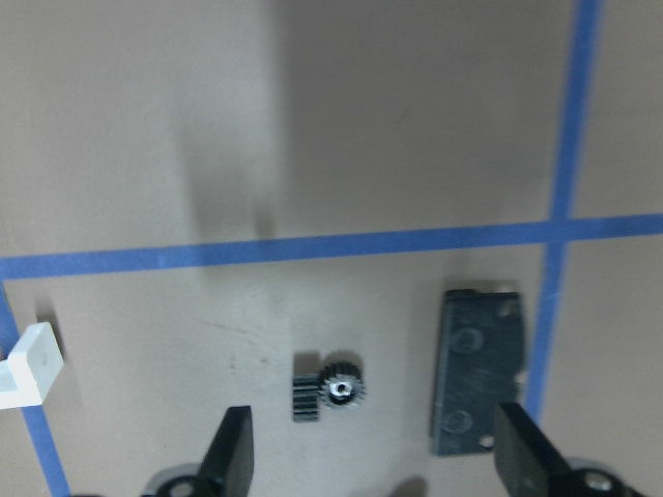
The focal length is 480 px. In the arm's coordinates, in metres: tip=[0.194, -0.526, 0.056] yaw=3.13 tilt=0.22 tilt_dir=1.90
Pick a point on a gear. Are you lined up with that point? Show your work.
Gear: at (342, 385)
Where the gripper would land: (351, 331)
Gap right in the image ≈ -0.005 m
Gap up in the image ≈ -0.027 m
Image right, in the arm's axes = (cos(yaw), sin(yaw)) = (cos(3.13), sin(3.13)) = (-1.000, 0.012)
Image up, in the arm's axes = (-sin(yaw), cos(yaw)) = (-0.012, -1.000)
Move = gap right · image right + gap up · image up = -0.005 · (-1.000, 0.012) + (-0.027) · (-0.012, -1.000) = (0.005, 0.027) m
New position = tip + move = (0.194, -0.526) + (0.005, 0.027) = (0.199, -0.499) m
Distance to move = √(0.005² + 0.027²) = 0.027 m
Lined up (within 0.02 m)? 0.027 ≥ 0.02, so no
